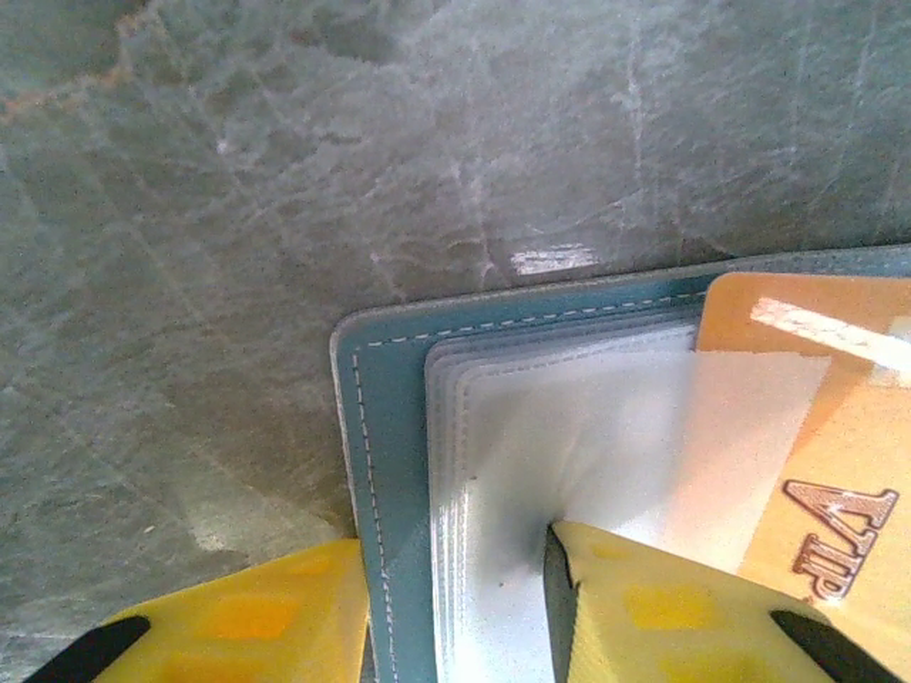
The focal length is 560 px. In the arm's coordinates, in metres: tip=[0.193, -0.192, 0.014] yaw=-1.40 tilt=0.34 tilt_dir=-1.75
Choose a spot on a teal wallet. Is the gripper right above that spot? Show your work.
Teal wallet: pixel (380, 347)
Going straight down, the gripper lands at: (455, 550)
Offset right in the picture ≈ -0.008 m
Offset up in the picture ≈ 0.040 m
Picture right, in the arm's axes = (cos(yaw), sin(yaw)) = (cos(-1.40), sin(-1.40)) = (0.170, -0.985)
Picture up, in the arm's axes = (-sin(yaw), cos(yaw)) = (0.985, 0.170)
Move = offset right · picture right + offset up · picture up = -0.008 · (0.170, -0.985) + 0.040 · (0.985, 0.170) = (0.038, 0.015) m
New position = tip + move = (0.193, -0.192) + (0.038, 0.015) = (0.231, -0.177) m
Length of the move = √(0.038² + 0.015²) = 0.041 m
Lined up (within 0.02 m)? 0.041 ≥ 0.02, so no
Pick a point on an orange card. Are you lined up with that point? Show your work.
Orange card: pixel (830, 544)
Going straight down, the gripper lands at: (455, 550)
Offset right in the picture ≈ 0.058 m
Offset up in the picture ≈ 0.000 m
Picture right, in the arm's axes = (cos(yaw), sin(yaw)) = (cos(-1.40), sin(-1.40)) = (0.170, -0.985)
Picture up, in the arm's axes = (-sin(yaw), cos(yaw)) = (0.985, 0.170)
Move = offset right · picture right + offset up · picture up = 0.058 · (0.170, -0.985) + 0.000 · (0.985, 0.170) = (0.010, -0.057) m
New position = tip + move = (0.193, -0.192) + (0.010, -0.057) = (0.203, -0.249) m
Length of the move = √(0.010² + (-0.057)²) = 0.058 m
Lined up (within 0.02 m)? 0.058 ≥ 0.02, so no
